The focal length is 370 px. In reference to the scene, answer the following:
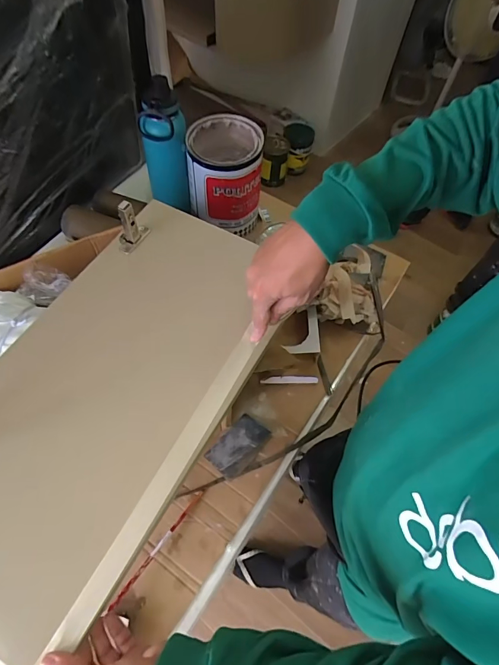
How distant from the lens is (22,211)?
82.0 centimetres

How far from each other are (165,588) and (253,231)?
30.60 inches

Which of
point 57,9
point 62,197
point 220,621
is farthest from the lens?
point 220,621

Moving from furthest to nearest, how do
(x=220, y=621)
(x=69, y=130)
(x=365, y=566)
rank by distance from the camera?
(x=220, y=621) → (x=69, y=130) → (x=365, y=566)

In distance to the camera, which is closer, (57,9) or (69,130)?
(57,9)

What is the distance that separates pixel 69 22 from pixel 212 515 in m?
0.878

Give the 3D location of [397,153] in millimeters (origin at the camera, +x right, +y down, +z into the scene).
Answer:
(141, -168, 373)

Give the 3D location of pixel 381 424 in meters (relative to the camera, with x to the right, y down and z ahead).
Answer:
(0.162, 0.115, 0.449)

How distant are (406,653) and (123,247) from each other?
618mm

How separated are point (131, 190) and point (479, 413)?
887 millimetres

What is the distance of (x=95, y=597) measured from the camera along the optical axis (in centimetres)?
35.4

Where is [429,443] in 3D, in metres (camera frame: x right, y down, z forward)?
(0.162, 0.102, 0.330)

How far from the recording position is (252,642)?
0.346 meters

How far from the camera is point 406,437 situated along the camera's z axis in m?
0.371

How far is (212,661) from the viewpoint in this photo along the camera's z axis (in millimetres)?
316

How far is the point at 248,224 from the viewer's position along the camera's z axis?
2.967 ft

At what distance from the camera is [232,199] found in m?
0.835

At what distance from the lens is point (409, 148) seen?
375 millimetres

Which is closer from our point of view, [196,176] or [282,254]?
[282,254]

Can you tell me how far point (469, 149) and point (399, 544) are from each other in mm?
403

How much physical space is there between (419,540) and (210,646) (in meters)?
0.230

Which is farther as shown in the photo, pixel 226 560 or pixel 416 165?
pixel 226 560

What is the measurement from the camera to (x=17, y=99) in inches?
26.73
